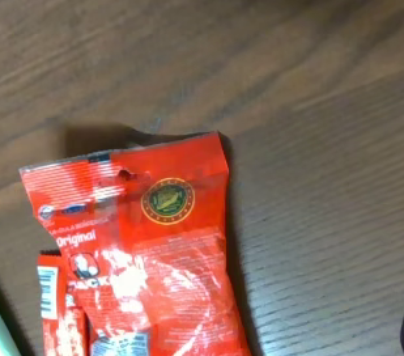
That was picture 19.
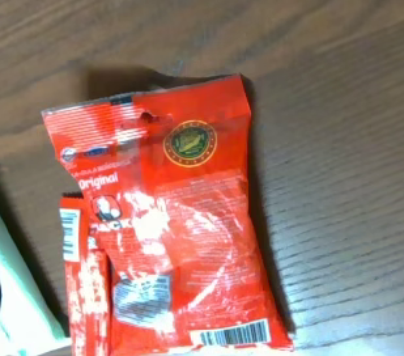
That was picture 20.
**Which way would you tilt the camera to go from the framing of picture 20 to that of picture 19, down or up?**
up

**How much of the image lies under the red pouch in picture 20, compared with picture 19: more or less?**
more

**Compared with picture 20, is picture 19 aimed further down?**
no

